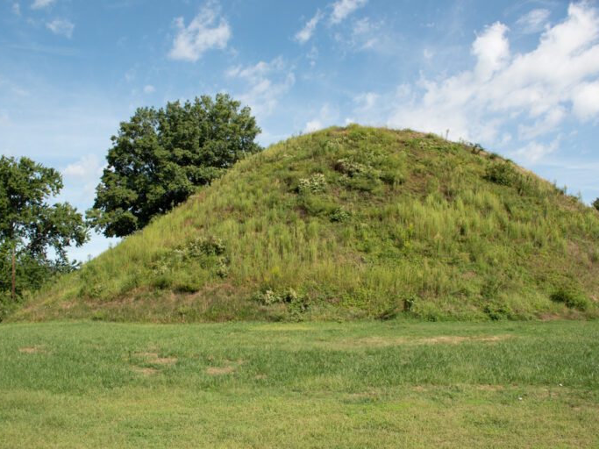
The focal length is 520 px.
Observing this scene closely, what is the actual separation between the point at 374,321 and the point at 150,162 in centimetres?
2653

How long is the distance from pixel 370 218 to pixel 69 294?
12081 millimetres

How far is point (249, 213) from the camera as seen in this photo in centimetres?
2248

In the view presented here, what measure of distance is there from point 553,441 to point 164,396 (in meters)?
4.68

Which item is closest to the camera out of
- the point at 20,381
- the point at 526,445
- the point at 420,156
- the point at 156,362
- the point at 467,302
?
the point at 526,445

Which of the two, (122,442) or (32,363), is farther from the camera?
(32,363)

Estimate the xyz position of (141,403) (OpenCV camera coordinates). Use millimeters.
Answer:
(-2006, 2279, 6617)

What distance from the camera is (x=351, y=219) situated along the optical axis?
821 inches

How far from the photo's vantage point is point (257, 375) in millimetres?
8076

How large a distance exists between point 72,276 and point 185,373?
1654 cm

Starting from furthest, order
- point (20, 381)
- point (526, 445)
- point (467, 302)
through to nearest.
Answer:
point (467, 302) > point (20, 381) > point (526, 445)

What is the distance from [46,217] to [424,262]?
80.3ft

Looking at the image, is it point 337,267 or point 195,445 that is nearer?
point 195,445

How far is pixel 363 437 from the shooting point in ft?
17.0

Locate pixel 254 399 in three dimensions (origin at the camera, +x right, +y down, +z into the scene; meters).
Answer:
(-0.58, 2.25, 6.72)

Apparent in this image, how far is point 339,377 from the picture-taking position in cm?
765

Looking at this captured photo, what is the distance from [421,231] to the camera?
1961 cm

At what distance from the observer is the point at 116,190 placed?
116ft

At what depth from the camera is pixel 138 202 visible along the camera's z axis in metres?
36.6

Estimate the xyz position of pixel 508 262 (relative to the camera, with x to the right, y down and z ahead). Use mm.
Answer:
(7319, 1337, 18313)

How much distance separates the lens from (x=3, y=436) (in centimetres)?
526

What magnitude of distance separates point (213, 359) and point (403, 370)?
335 centimetres
